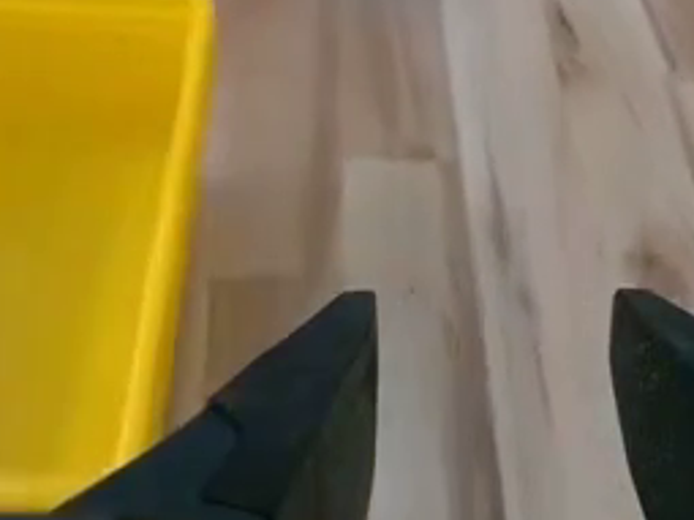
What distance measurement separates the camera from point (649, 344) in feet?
0.293

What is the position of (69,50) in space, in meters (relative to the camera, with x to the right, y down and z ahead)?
(-0.086, -0.066, 0.280)

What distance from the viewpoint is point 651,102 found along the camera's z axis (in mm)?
342

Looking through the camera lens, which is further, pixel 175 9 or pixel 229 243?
pixel 229 243

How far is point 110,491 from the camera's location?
6.4 cm

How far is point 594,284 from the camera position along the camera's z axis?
29.6cm

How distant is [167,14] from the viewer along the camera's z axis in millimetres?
267

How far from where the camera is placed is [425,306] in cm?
29.1

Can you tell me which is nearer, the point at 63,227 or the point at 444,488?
the point at 444,488

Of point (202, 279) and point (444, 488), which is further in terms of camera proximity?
point (202, 279)

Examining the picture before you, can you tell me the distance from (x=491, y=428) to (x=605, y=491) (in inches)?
1.48

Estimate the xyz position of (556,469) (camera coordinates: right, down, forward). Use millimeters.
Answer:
(63, 62, 263)

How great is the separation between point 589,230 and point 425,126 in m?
0.073

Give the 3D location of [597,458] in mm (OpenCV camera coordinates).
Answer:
(75, 59, 264)

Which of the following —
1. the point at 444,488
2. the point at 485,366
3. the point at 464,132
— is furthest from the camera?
the point at 464,132

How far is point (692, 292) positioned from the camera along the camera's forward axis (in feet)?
0.970

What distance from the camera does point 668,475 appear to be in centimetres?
8.8

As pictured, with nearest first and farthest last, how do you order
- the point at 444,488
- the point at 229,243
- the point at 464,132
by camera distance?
the point at 444,488
the point at 229,243
the point at 464,132

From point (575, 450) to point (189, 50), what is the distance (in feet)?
0.541

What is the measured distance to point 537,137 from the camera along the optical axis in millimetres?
331

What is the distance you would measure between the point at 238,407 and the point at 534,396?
211 millimetres

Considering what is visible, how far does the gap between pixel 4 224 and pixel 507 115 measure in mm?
184

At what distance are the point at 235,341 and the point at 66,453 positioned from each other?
57mm
